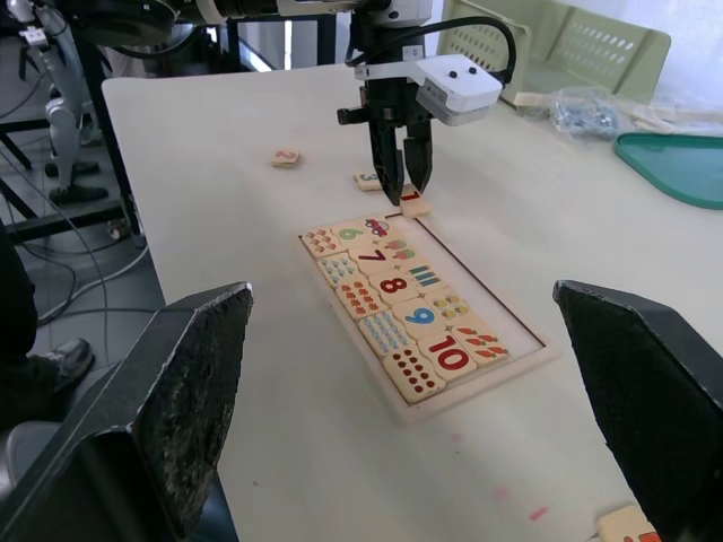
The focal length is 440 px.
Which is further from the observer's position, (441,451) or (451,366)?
(451,366)

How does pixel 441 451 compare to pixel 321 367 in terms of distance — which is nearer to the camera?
pixel 441 451

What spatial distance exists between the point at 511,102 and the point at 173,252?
0.530 m

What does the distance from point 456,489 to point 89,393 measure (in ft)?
0.704

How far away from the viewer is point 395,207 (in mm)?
429

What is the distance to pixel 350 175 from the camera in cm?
47.5

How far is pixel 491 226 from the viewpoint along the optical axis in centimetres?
41.6

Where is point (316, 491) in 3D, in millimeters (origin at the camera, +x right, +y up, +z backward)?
(-22, -114, -225)

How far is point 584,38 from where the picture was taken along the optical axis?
0.769 m

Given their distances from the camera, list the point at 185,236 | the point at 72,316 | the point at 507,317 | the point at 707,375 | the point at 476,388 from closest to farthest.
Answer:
1. the point at 707,375
2. the point at 476,388
3. the point at 507,317
4. the point at 185,236
5. the point at 72,316

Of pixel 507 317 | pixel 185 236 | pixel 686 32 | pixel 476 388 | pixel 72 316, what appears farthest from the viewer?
pixel 72 316

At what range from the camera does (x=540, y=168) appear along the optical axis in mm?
516

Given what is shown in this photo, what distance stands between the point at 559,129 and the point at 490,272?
339 mm

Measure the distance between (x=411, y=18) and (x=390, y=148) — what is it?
3.81 inches

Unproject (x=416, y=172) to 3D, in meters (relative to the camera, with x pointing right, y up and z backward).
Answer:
(0.050, 0.088, -0.396)

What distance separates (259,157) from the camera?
494 mm

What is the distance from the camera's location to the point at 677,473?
0.064 metres

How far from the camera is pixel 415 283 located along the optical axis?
13.54 inches

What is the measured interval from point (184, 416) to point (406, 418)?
0.695 ft

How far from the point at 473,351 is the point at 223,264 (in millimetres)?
205

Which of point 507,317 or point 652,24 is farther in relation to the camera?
point 652,24

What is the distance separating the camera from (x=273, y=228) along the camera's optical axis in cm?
39.5

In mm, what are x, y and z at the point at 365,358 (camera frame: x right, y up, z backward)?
(3, -58, -291)
